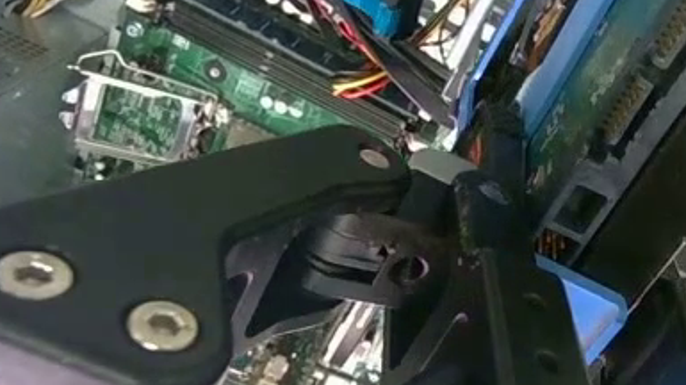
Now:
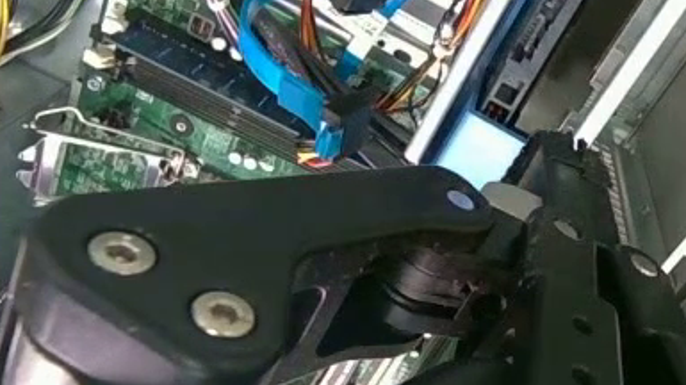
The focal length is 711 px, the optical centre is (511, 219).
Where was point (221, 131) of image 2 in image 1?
[254, 76]
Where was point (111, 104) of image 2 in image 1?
[149, 50]
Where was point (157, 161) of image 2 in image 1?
[192, 105]
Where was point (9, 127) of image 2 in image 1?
[55, 67]
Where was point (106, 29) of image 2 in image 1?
out of view
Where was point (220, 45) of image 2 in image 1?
out of view
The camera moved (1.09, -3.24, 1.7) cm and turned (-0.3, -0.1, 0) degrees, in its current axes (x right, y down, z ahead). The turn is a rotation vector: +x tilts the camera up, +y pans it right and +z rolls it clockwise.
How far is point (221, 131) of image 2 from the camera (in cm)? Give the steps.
In image 1: (254, 76)
Lens distortion: small
With the camera's turn undone = (254, 76) rotated by (0.3, 0.1, 0) degrees = (255, 72)
Shift in y = 72 - 131 = -59 px
Pixels from centre = 72 - 219 = -147 px
Depth = (focal length * move down - pixels from centre * move ahead) / shift = (711 * (-3.24) - (-147) * 1.7) / (-59) = (-2303.64 - (-249.9)) / (-59) = -2053.74 / (-59) = 34.8 cm
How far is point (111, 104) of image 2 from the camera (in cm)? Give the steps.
In image 1: (149, 50)
Lens distortion: small
With the camera's turn undone = (149, 50) rotated by (0.3, 0.1, 0) degrees = (150, 46)
Shift in y = 46 - 104 = -58 px
Pixels from centre = 46 - 219 = -173 px
Depth = (focal length * move down - pixels from centre * move ahead) / shift = (711 * (-3.24) - (-173) * 1.7) / (-58) = (-2303.64 - (-294.1)) / (-58) = -2009.54 / (-58) = 34.6 cm
